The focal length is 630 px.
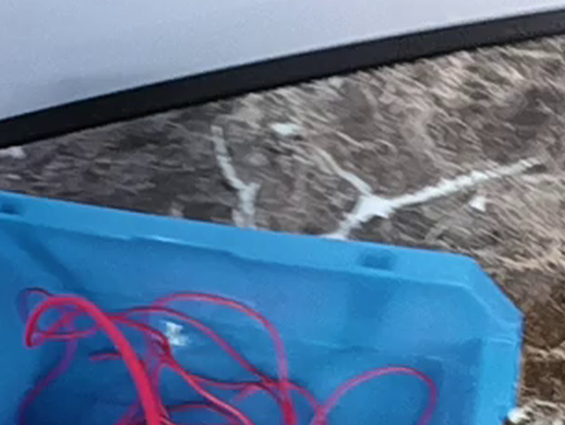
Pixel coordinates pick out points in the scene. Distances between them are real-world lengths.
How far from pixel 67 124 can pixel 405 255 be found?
0.252 meters

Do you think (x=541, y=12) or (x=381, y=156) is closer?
(x=381, y=156)

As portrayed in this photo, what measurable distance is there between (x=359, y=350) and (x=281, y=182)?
0.098 m

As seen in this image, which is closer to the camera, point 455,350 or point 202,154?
point 455,350

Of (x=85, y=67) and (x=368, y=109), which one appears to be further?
(x=85, y=67)

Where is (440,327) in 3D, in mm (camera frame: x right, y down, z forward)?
(63, 45, 244)

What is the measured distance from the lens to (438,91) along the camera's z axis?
1.141ft

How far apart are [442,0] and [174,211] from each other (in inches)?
8.65

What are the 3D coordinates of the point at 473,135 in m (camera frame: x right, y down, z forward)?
(0.105, -0.040, 0.335)

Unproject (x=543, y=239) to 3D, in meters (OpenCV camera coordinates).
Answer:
(0.136, 0.014, 0.311)

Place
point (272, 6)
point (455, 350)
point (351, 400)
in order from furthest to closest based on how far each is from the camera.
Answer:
point (272, 6), point (351, 400), point (455, 350)

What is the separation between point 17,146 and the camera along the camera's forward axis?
13.90 inches

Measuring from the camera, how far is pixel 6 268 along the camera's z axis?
0.277 m

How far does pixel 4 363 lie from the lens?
0.285 m

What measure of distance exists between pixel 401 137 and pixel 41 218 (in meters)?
0.201

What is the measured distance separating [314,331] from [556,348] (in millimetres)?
123

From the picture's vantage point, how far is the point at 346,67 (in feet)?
1.183

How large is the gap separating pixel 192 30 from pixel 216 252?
20.4cm

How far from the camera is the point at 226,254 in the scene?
205 millimetres

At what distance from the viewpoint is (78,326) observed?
305mm

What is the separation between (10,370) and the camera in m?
0.289

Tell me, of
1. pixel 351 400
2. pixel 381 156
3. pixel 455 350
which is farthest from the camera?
pixel 381 156

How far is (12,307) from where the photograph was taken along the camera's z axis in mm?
289
